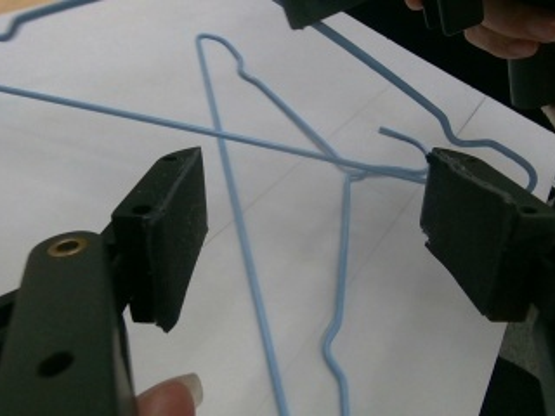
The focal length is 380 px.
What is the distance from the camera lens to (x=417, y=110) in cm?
40.3

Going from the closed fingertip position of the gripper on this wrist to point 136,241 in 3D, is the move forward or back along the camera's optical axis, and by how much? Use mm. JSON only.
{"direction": "back", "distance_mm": 30}

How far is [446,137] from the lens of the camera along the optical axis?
1.265ft

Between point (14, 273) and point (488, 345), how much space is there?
30.5cm

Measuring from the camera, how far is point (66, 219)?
247 millimetres

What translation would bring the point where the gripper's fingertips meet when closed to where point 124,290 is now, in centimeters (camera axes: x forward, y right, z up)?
(-2.7, -4.1, -2.2)

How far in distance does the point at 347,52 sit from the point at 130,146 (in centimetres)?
28.2

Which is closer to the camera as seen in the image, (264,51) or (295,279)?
(295,279)

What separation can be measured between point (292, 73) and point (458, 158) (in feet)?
1.056

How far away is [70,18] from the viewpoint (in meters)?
0.369

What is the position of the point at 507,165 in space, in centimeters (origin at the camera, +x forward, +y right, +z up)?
(38.1, 23.9, 4.4)

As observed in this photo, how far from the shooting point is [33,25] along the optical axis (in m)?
0.352

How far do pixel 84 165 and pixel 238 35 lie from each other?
233 millimetres

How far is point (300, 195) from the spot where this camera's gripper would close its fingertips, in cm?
19.3

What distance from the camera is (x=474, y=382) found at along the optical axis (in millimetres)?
238

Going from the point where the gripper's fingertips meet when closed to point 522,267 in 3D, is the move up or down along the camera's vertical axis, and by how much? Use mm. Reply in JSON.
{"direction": "down", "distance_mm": 17}

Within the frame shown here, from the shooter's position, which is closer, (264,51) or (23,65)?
(23,65)

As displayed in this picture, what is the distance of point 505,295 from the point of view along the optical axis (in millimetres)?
81

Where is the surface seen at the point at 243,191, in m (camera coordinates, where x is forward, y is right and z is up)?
(0.290, -0.025, 0.013)

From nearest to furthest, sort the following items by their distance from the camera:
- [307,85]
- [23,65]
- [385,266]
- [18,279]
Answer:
1. [18,279]
2. [385,266]
3. [23,65]
4. [307,85]

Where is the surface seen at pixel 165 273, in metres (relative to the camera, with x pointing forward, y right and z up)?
(0.082, -0.024, -0.014)

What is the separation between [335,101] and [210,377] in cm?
28.3

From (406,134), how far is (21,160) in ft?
1.079

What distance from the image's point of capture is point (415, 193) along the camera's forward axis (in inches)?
12.91

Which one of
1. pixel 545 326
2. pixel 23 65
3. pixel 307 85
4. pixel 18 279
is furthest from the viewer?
pixel 307 85

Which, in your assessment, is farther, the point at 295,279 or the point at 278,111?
the point at 278,111

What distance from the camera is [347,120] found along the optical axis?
367 millimetres
